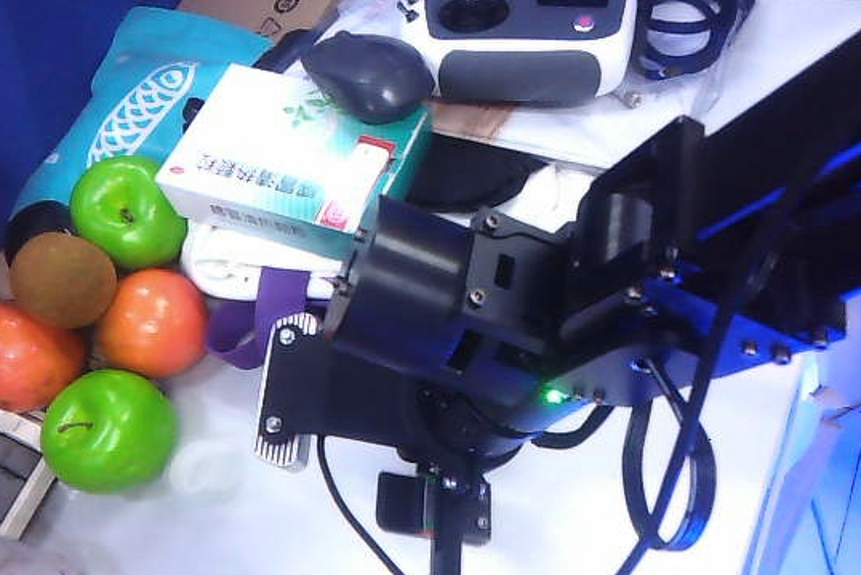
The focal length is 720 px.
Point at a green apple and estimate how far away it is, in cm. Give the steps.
Position in the image: (108, 431)
Edges: (109, 369), (109, 494)
Apparent size = 494 - 369 = 125 px
True size ~ 8.0 cm
Depth = focal length * true size / apparent size = 720 * 8.0 / 125 = 46.1 cm
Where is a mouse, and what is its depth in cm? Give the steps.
Position in the image: (367, 76)
Edges: (339, 106), (395, 40)
Apparent size = sqrt((395 - 339)**2 + (106 - 40)**2) = 87 px
True size ~ 5.5 cm
Depth = focal length * true size / apparent size = 720 * 5.5 / 87 = 45.5 cm
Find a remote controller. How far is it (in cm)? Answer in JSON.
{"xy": [527, 4], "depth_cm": 47.0}
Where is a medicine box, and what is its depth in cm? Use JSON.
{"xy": [295, 172], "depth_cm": 44.7}
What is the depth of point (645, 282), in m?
0.19
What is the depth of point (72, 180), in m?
0.58
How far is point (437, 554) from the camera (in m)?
0.33
